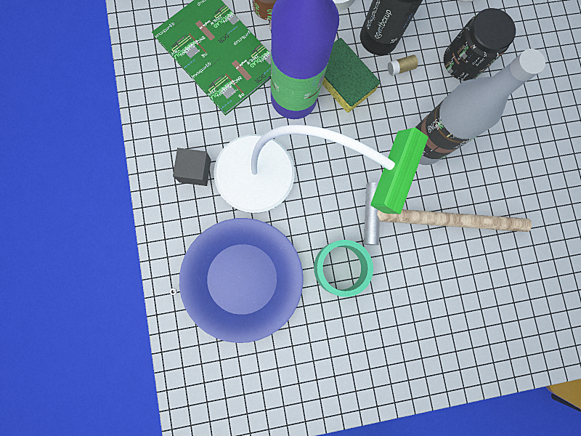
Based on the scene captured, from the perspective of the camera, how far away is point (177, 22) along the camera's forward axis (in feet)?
2.36

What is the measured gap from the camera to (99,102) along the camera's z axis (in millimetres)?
1498

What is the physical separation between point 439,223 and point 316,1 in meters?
0.43

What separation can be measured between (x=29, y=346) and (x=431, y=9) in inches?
63.26

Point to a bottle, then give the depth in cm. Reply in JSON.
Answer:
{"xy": [475, 107], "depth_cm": 51.5}

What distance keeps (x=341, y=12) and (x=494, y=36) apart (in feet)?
0.93

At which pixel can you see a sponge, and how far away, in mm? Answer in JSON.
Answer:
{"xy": [348, 77], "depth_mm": 702}

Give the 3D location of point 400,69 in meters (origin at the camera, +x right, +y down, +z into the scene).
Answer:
(0.206, -0.279, 0.724)

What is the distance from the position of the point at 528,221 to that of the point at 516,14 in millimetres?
424

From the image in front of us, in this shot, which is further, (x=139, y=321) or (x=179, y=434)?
(x=139, y=321)

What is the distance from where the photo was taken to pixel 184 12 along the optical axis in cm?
72.4

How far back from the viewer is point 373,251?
0.70 meters

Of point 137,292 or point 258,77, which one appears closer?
point 258,77

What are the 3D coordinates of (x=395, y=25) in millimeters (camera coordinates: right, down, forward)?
(179, -327, 657)

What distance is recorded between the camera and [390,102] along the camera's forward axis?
73.7cm

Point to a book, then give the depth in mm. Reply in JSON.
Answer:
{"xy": [216, 51], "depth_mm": 717}

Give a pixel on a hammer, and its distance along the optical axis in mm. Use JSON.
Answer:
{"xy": [433, 219], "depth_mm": 687}

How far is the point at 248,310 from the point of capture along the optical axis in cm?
66.9

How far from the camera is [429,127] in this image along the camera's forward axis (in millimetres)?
618

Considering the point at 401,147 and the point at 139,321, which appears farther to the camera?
the point at 139,321

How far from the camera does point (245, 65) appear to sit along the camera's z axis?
2.353 feet
